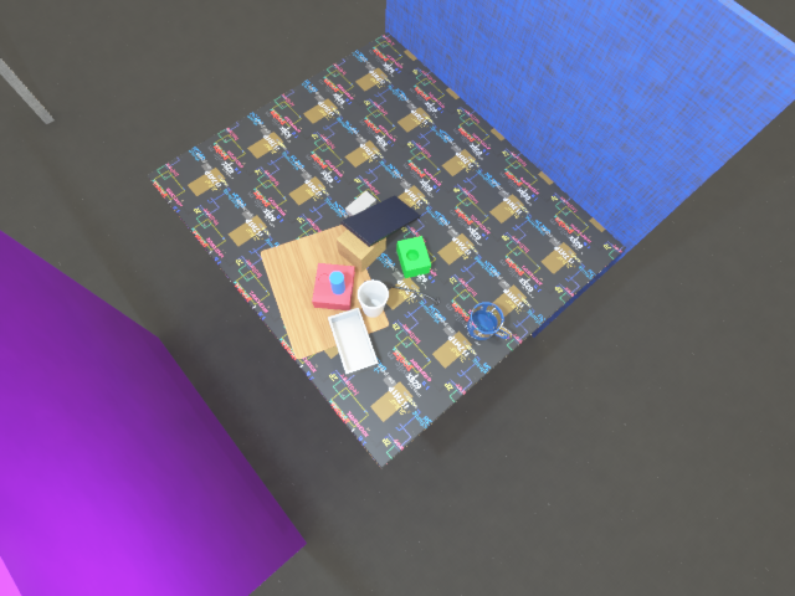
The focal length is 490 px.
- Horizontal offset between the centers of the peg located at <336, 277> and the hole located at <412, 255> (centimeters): 19.5
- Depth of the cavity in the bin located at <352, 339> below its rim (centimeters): 3.5
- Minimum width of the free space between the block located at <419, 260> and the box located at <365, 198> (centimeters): 12.9
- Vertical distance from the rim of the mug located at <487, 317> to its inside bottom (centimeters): 6.5
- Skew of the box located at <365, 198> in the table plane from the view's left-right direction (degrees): 47
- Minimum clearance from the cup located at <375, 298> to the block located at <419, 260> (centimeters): 8.1
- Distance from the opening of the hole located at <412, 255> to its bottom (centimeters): 2.3
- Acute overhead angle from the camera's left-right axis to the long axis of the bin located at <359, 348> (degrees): 70
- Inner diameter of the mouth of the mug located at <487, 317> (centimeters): 6.9
